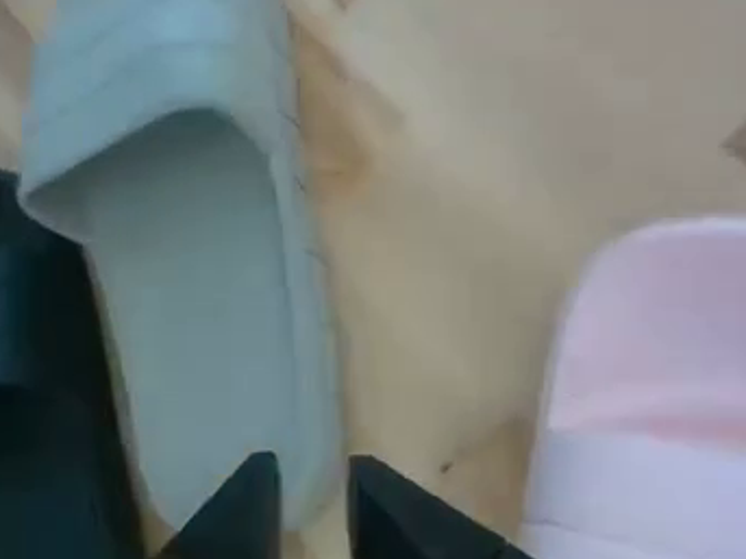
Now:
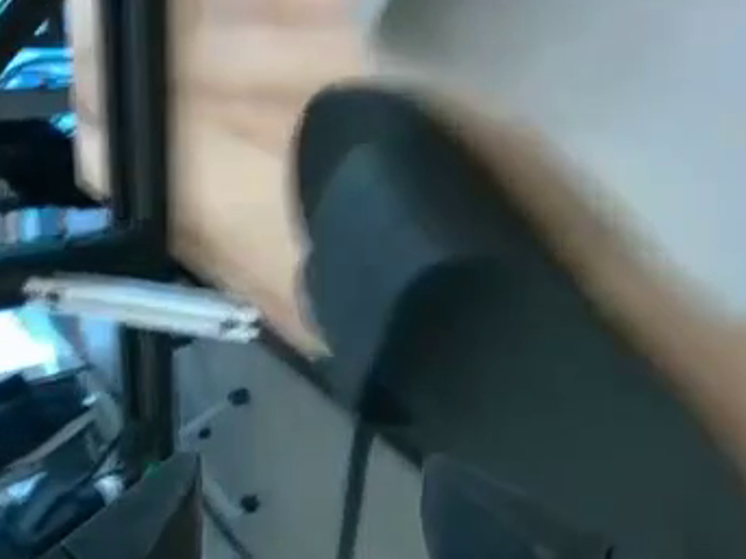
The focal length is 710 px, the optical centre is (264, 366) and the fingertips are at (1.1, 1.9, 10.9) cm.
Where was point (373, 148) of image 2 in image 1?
[7, 254]
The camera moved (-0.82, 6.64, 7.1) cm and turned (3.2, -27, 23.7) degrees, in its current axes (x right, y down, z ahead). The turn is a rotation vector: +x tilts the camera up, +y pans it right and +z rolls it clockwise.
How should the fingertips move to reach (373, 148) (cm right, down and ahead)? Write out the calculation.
Same point in image 1: (7, 254)
Lens distortion: small
Corrected for the turn = (7, 254) rotated by (-3.2, 27, -23.7) degrees = (330, 338)
Disparity in y = 338 - 148 = 190 px
Pixels from centre = 338 - 366 = -28 px
Depth = (focal length · move down - pixels from centre · move ahead) / disparity = (710 · 6.64 - (-28) · 7.1) / 190 = (4714.4 - (-198.8)) / 190 = 4913.2 / 190 = 25.9 cm
Right of the camera = (x - centre x) · depth / focal length = (373 - 264) · 25.9 / 710 = 4.0 cm
Down from the camera = (y - centre y) · depth / focal length = (148 - 366) · 25.9 / 710 = -8.0 cm
From the fingertips = (right, down, depth) - fingertips = (4.0, -8.0, 25.9) - (1.1, 1.9, 10.9) = (2.9, -9.9, 15.0) cm
Would closing now pinch that exact spot? no
